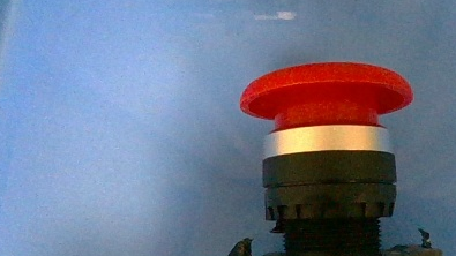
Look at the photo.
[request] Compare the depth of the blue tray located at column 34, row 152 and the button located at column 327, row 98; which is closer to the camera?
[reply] The button sits closer.
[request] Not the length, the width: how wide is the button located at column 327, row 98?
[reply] 11 millimeters or so.
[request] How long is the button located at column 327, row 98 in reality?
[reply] Roughly 34 millimeters at its longest.
